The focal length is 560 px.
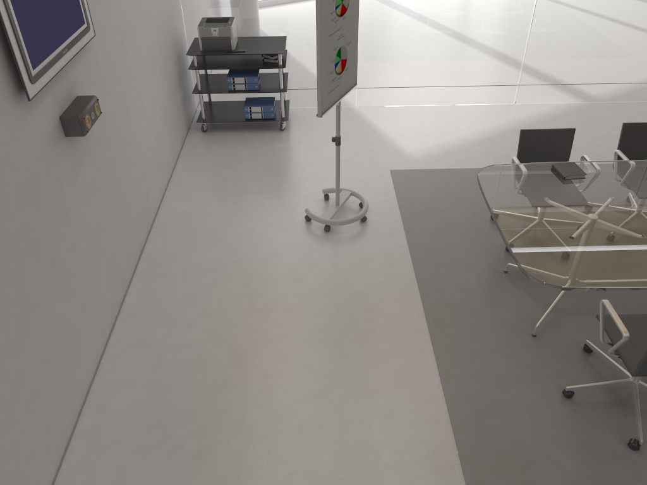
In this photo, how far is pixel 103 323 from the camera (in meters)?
3.58

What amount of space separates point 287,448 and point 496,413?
1.19 meters

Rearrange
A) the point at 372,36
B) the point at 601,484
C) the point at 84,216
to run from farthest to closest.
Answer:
the point at 372,36, the point at 84,216, the point at 601,484

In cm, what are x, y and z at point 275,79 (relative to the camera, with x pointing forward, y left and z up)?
(608, 52, 177)

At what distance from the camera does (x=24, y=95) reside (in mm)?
2664

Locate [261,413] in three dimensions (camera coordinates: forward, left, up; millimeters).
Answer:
(3183, 354, -975)

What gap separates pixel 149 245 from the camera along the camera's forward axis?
14.7 feet

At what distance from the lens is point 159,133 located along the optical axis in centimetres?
499

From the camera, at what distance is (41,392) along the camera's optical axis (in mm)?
2766

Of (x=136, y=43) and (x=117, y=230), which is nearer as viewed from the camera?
(x=117, y=230)

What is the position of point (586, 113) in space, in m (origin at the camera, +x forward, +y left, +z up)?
(6.40, -3.01, 1.48)

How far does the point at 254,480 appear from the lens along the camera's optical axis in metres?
2.86

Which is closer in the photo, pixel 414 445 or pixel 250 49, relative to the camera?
pixel 414 445

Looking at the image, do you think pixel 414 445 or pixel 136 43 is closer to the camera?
pixel 414 445

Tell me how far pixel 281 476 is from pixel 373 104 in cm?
473

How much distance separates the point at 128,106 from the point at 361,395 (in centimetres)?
269

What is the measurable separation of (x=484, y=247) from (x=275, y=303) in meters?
1.72

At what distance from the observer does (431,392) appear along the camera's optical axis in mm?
3292

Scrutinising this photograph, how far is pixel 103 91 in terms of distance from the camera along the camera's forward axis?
367 cm

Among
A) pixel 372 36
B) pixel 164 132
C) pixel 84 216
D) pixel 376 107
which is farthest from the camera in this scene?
pixel 376 107

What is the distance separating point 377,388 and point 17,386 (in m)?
1.89

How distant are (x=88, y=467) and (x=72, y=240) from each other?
4.02 feet

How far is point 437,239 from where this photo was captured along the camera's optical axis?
449 cm
